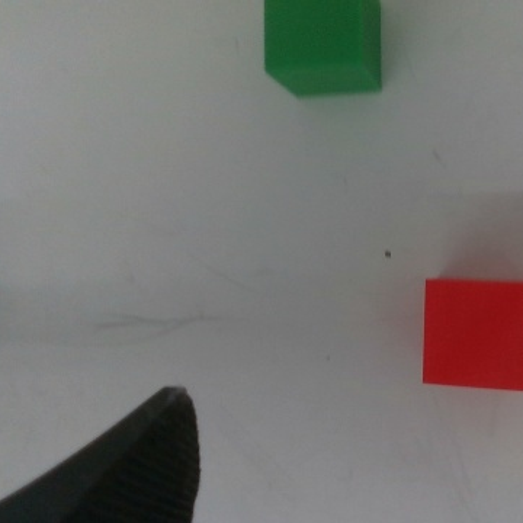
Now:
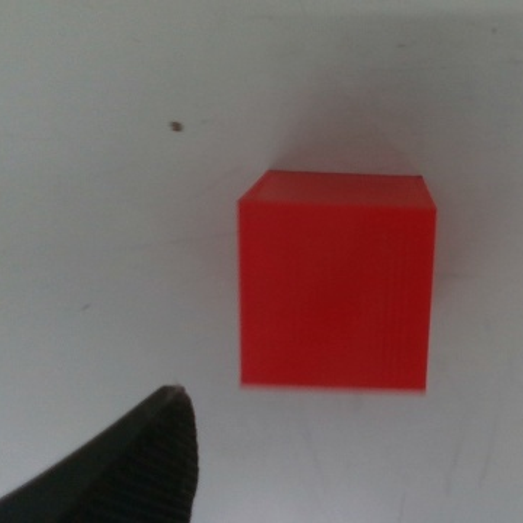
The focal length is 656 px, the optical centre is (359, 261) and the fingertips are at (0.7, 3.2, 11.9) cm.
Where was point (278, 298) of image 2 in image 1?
[445, 332]
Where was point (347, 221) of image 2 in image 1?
[485, 290]
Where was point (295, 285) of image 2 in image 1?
[455, 325]
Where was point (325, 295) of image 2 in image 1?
[471, 331]
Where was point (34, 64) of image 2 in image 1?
[315, 222]
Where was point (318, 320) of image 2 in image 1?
[467, 345]
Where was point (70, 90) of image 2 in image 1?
[333, 236]
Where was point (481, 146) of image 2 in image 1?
out of view
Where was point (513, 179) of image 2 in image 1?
out of view
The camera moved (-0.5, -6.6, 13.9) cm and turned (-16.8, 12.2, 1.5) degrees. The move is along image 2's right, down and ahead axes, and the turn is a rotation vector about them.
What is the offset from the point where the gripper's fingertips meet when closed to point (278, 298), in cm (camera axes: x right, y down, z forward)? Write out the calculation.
In image 1: (445, 332)
Lens distortion: small
Without the rotation = (445, 332) rotated by (16.8, -12.2, -1.5) degrees = (303, 137)
Parallax in y = 137 − 298 = -161 px
Pixels from centre = 137 − 261 = -124 px
Depth = (focal length × move down − pixels from centre × move ahead) ÷ parallax = (656 × (-6.6) − (-124) × 13.9) ÷ (-161) = (-4329.6 − (-1723.6)) ÷ (-161) = -2606 ÷ (-161) = 16.2 cm
Right of the camera = (x − centre x) × depth ÷ focal length = (278 − 359) × 16.2 ÷ 656 = -2.0 cm
Down from the camera = (y − centre y) × depth ÷ focal length = (298 − 261) × 16.2 ÷ 656 = 0.9 cm
From the fingertips = (right, down, depth) − fingertips = (-2.0, 0.9, 16.2) − (0.7, 3.2, 11.9) = (-2.7, -2.3, 4.3) cm
Is that point where the fingertips would close? no
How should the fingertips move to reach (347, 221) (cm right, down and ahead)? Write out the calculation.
In image 1: (485, 290)
Lens distortion: small
Without the rotation = (485, 290) rotated by (16.8, -12.2, -1.5) degrees = (343, 93)
Parallax in y = 93 − 221 = -128 px
Pixels from centre = 93 − 261 = -168 px
Depth = (focal length × move down − pixels from centre × move ahead) ÷ parallax = (656 × (-6.6) − (-168) × 13.9) ÷ (-128) = (-4329.6 − (-2335.2)) ÷ (-128) = -1994.4 ÷ (-128) = 15.6 cm
Right of the camera = (x − centre x) × depth ÷ focal length = (347 − 359) × 15.6 ÷ 656 = -0.3 cm
Down from the camera = (y − centre y) × depth ÷ focal length = (221 − 261) × 15.6 ÷ 656 = -1.0 cm
From the fingertips = (right, down, depth) − fingertips = (-0.3, -1.0, 15.6) − (0.7, 3.2, 11.9) = (-1.0, -4.2, 3.7) cm
Is that point where the fingertips would close? no
